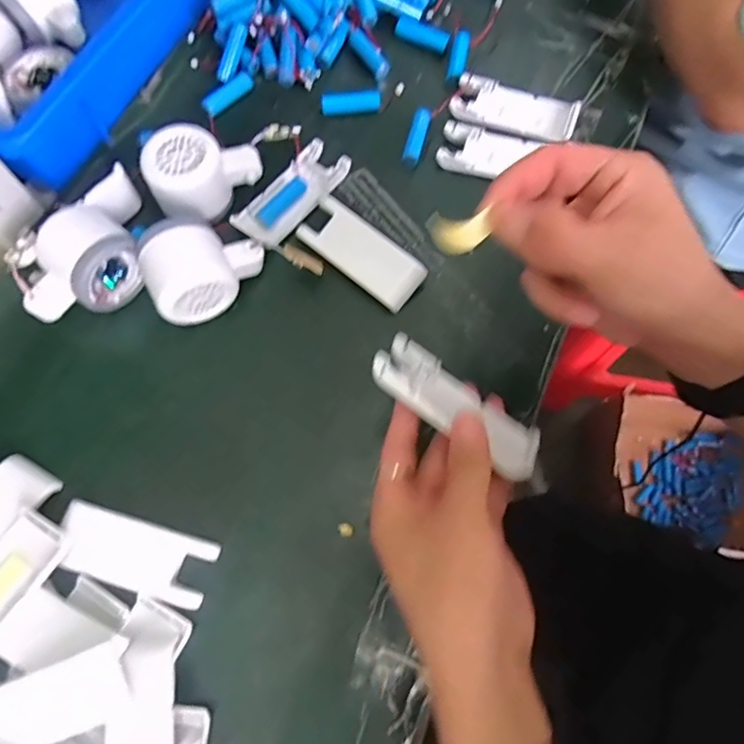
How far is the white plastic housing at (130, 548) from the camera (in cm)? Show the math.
Edge pixels: (66, 510), (216, 561)
True size ≈ 9.9 cm
Apparent size = √((216 − 66)² + (561 − 510)²) = 158 px
Focal length ≈ 540 px
Distance from the camera = focal length × true size / apparent size = 540 × 9.9 / 158 = 33.8 cm
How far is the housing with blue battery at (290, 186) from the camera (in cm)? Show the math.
Edge pixels: (254, 240), (345, 155)
True size ≈ 9.8 cm
Apparent size = √((345 − 254)² + (240 − 155)²) = 125 px
Distance from the camera = focal length × true size / apparent size = 540 × 9.8 / 125 = 42.3 cm
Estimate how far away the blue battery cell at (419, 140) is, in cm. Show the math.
Edge pixels: (426, 108), (408, 165)
True size ≈ 5.0 cm
Apparent size = √((426 − 408)² + (165 − 108)²) = 60 px
Distance from the camera = focal length × true size / apparent size = 540 × 5.0 / 60 = 45.0 cm
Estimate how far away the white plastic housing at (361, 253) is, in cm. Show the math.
Edge pixels: (319, 204), (421, 284)
True size ≈ 9.7 cm
Apparent size = √((421 − 319)² + (284 − 204)²) = 130 px
Distance from the camera = focal length × true size / apparent size = 540 × 9.7 / 130 = 40.3 cm
